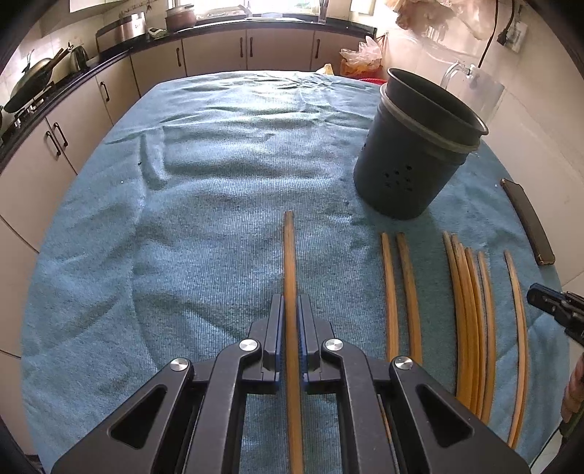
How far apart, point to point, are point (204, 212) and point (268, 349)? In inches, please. About 4.6in.
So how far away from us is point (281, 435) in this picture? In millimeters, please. About 89mm.
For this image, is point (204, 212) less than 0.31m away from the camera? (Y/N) Y.
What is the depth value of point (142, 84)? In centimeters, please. About 91.7cm.
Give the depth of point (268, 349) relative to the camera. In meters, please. About 0.076m.
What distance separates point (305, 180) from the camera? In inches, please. About 7.2in.
